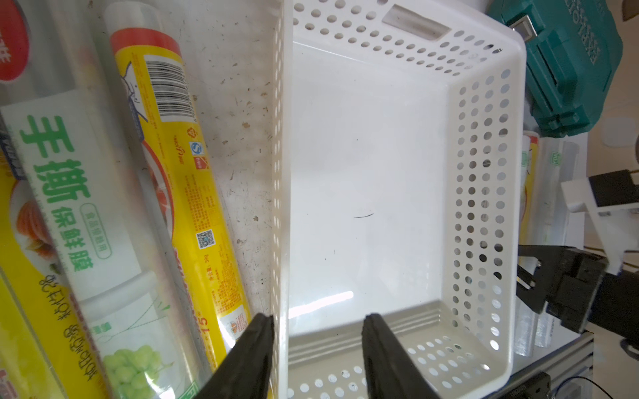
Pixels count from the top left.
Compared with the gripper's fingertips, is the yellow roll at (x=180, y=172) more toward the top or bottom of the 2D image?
The yellow roll at (x=180, y=172) is nearer the top of the 2D image than the gripper's fingertips.

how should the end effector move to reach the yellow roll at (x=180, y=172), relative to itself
9.4 cm to the left, 3.4 cm up and 8.1 cm forward, gripper frame.

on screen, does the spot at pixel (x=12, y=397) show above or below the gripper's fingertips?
In the image, the spot at pixel (x=12, y=397) is below the gripper's fingertips.

